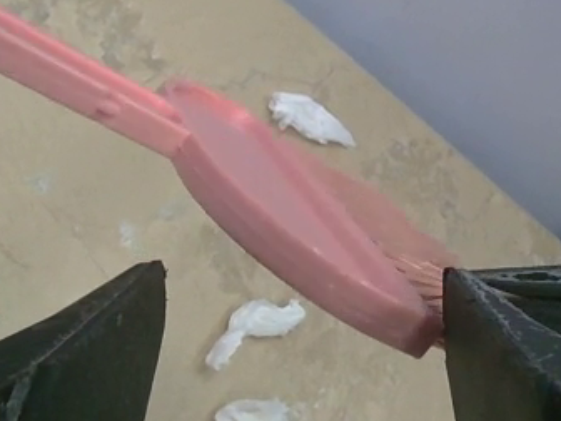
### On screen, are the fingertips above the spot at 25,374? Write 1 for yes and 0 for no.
1

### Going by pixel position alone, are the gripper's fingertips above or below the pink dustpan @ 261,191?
below

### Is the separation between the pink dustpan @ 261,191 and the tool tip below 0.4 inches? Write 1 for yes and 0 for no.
0

